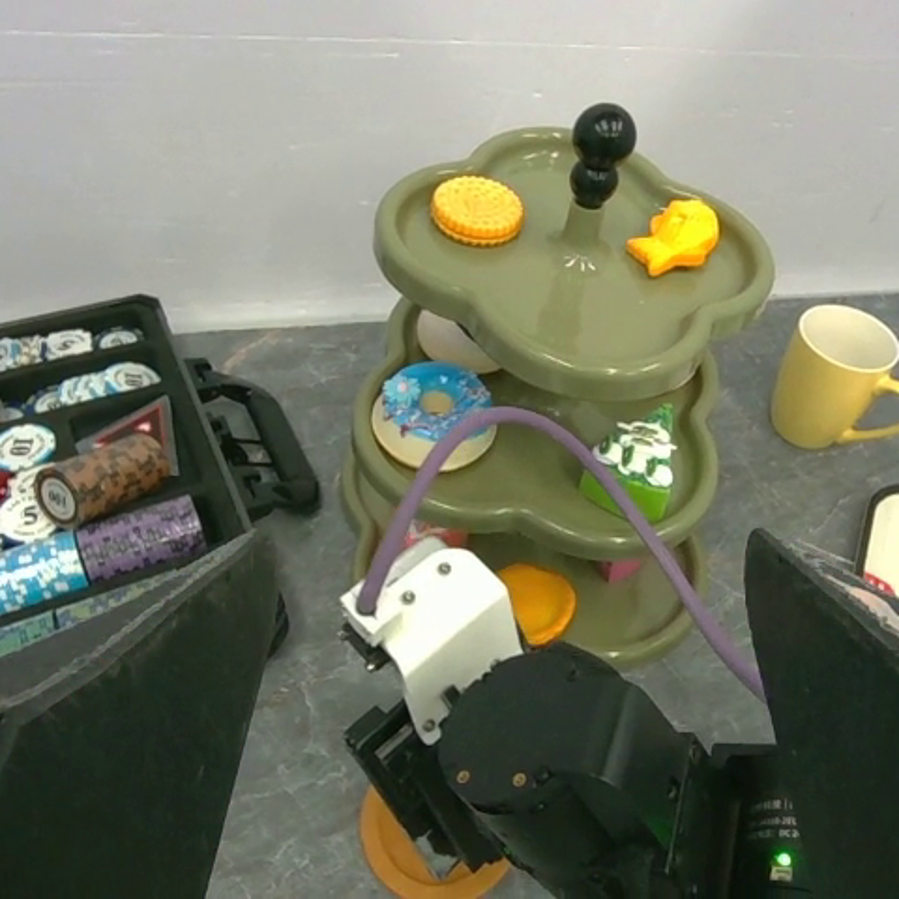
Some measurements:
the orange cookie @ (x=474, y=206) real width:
5 centimeters
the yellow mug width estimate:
9 centimeters
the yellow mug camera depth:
66 centimeters
